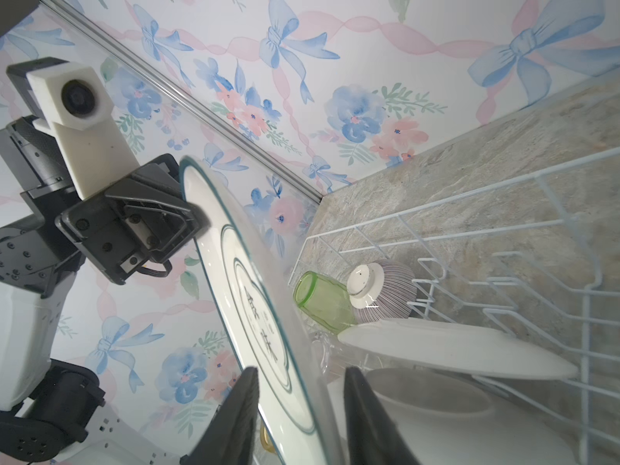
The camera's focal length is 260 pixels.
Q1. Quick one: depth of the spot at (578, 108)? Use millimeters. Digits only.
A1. 335

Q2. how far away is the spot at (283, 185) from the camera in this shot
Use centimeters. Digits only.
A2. 95.2

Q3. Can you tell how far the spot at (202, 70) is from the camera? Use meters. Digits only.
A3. 0.695

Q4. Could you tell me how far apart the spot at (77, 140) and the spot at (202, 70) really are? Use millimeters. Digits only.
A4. 640

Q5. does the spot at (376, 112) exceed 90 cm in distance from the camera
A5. no

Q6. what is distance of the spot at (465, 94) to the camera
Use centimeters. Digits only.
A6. 44.9

